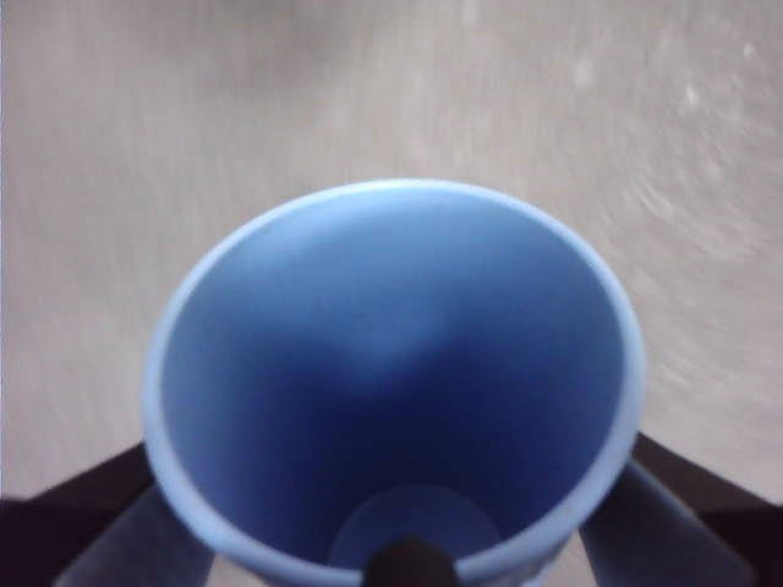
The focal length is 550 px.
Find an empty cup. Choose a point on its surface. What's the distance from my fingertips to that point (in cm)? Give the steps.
Where the fingertips would meet: at (400, 398), depth: about 13.4 cm
Empty cup: at (392, 380), depth: about 13.1 cm
Ahead = object depth - fingertip depth = 13.1 - 13.4 = -0.3 cm
Right of the fingertips: about -0.2 cm
Down from the fingertips: about -0.5 cm
Distance = sqrt(ahead^2 + right^2 + down^2) = sqrt((-0.3)^2 + (-0.2)^2 + (-0.5)^2) = 0.6 cm
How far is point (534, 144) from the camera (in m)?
0.28
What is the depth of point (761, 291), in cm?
33.1
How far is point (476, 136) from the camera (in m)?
0.27
